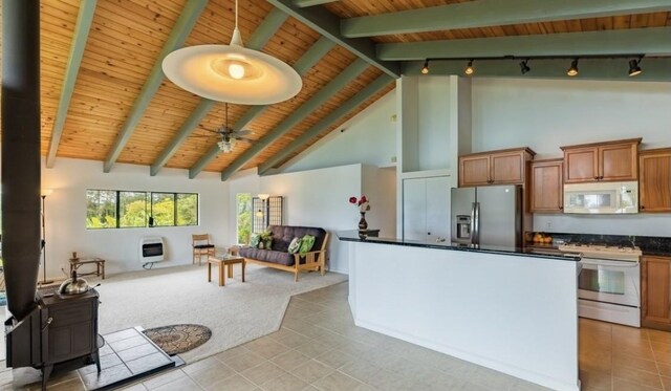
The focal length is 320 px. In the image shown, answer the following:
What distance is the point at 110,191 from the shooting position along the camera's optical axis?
7.77 meters

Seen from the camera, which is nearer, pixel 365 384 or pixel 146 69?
pixel 365 384

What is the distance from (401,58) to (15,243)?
201 inches

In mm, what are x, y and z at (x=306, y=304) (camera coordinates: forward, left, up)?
(4957, 448, -1694)

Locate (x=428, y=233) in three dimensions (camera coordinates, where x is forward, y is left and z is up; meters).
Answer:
(6.00, -1.74, -0.71)

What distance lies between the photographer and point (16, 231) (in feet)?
7.97

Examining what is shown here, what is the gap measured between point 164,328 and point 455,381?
3.42 meters

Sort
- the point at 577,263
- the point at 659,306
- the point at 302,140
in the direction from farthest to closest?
the point at 302,140 → the point at 659,306 → the point at 577,263

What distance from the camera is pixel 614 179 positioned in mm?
4184

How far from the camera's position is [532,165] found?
16.1 ft

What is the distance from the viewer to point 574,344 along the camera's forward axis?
101 inches

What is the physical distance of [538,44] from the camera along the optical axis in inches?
155

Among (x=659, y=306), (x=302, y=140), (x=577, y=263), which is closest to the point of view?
(x=577, y=263)

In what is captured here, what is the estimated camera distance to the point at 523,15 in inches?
125

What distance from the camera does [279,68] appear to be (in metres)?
1.78

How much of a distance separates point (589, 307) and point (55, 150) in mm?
9359

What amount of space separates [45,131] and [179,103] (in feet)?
8.03

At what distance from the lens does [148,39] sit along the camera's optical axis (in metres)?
4.39

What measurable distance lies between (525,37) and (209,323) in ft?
18.0

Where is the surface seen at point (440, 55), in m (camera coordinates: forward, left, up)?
(4.70, -1.55, 2.07)

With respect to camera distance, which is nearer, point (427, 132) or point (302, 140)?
point (427, 132)

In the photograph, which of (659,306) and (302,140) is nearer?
(659,306)

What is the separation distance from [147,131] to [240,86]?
564 centimetres
